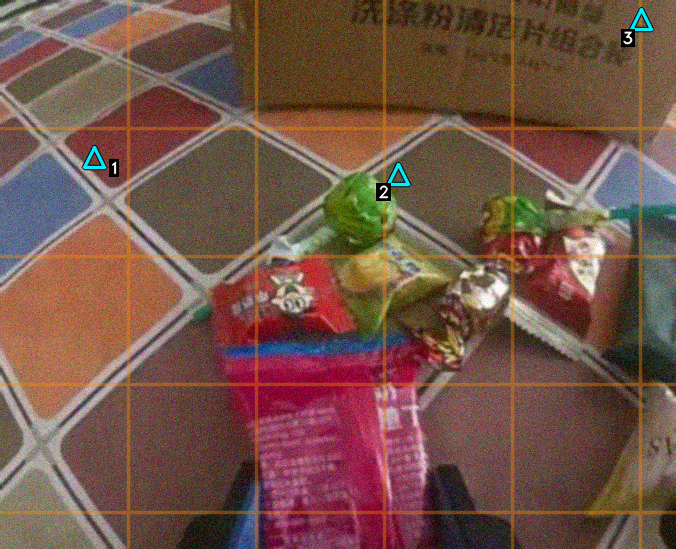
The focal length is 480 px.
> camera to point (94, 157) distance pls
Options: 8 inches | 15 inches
8 inches
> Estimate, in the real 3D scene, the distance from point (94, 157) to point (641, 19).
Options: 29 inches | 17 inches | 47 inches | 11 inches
11 inches
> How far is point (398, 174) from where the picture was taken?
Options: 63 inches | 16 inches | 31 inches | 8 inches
8 inches
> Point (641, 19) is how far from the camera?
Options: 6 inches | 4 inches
6 inches
